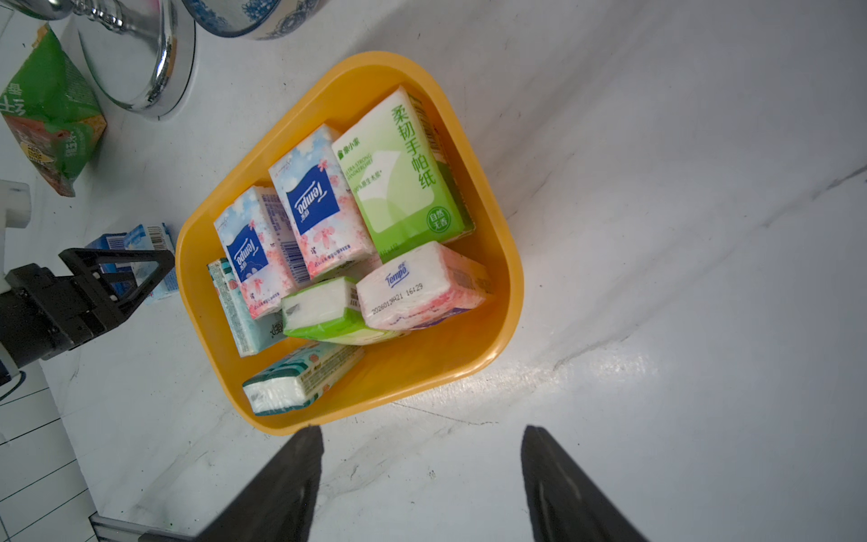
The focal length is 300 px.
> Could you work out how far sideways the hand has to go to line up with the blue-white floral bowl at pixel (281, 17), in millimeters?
Left: 87 millimetres.
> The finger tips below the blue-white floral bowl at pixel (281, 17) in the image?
Yes.
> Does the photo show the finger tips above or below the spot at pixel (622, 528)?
Above.
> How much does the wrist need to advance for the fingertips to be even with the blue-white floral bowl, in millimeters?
Approx. 165 millimetres.
